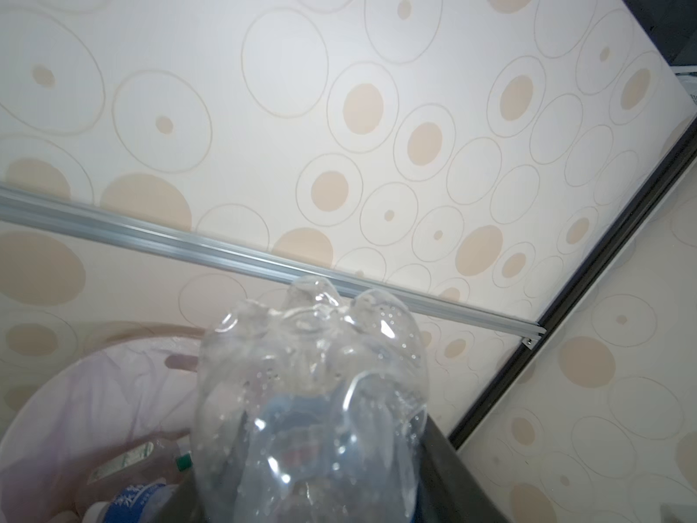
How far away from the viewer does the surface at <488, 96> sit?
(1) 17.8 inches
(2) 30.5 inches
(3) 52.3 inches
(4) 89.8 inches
(1)
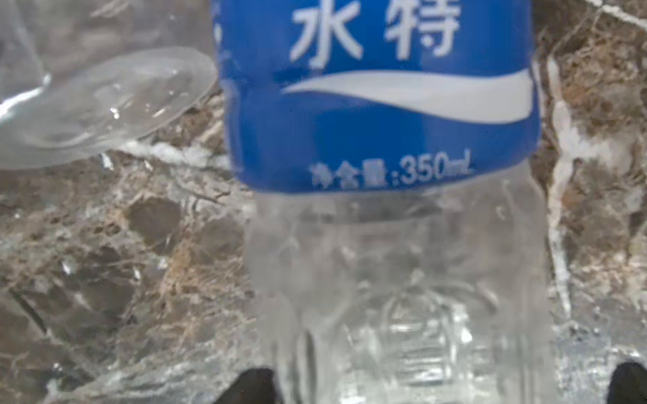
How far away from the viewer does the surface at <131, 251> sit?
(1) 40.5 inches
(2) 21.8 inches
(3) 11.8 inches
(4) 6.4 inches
(4)
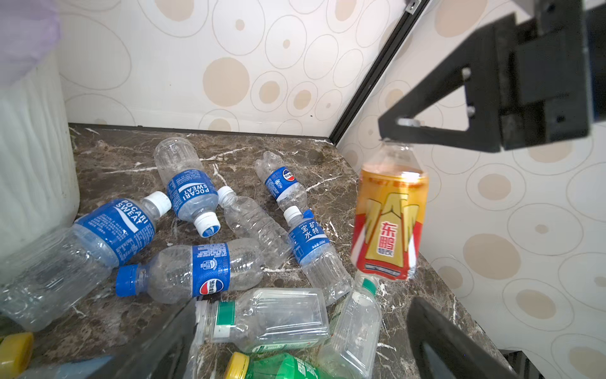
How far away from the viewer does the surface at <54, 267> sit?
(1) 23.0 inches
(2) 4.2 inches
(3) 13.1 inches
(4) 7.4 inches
(4)
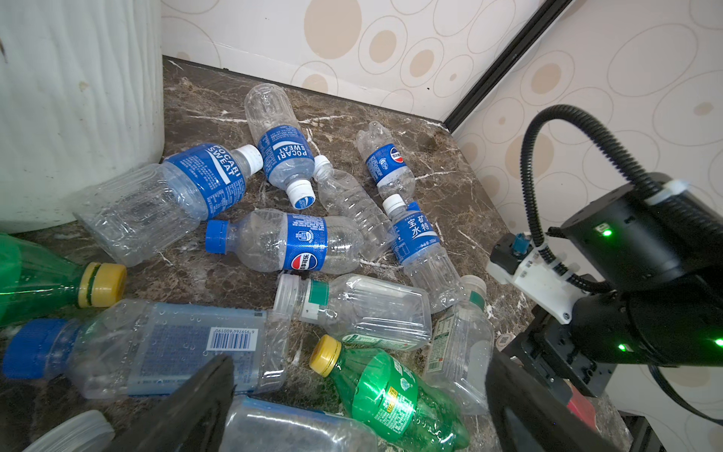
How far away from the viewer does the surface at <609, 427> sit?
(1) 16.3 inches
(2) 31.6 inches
(1)
